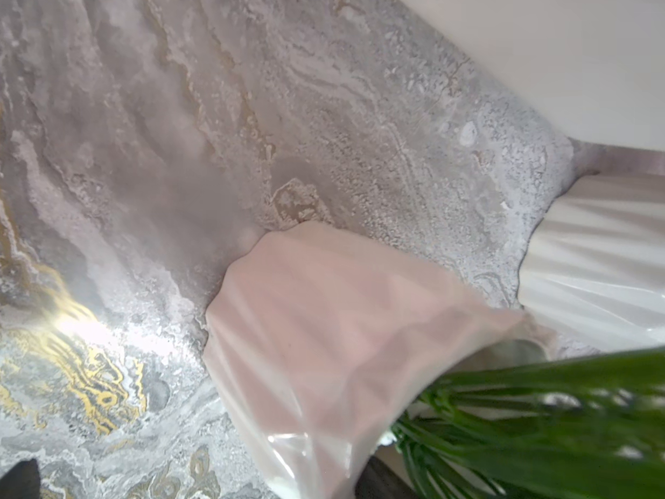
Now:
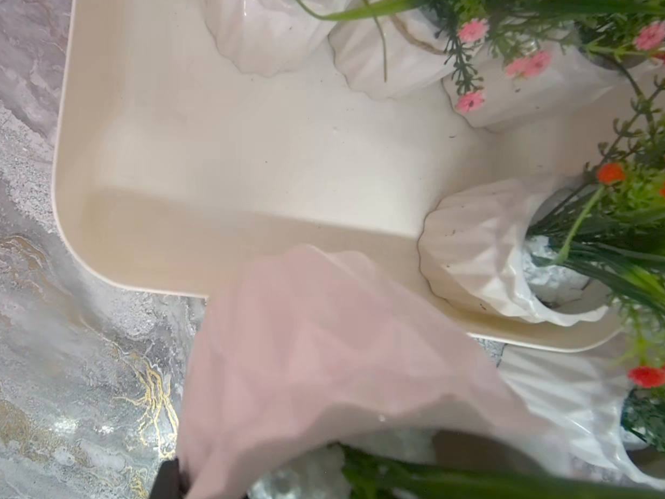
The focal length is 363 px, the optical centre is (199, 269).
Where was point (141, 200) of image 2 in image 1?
out of view
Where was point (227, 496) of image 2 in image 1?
moved
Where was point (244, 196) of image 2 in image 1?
out of view
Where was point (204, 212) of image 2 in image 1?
out of view
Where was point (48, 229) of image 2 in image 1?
out of view
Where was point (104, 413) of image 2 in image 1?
out of view
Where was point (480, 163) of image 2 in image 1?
out of view
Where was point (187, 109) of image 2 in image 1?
out of view
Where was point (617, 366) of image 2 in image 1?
out of view
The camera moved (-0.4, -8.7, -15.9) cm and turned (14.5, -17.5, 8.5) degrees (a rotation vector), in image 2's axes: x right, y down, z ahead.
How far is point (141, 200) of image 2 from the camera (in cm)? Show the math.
Same point in image 1: out of view, so can't triangulate
Depth by eye ≈ 27.0 cm
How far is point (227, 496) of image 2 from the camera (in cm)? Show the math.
Same point in image 1: it moved, so can't triangulate
Depth by eye ≈ 6.8 cm
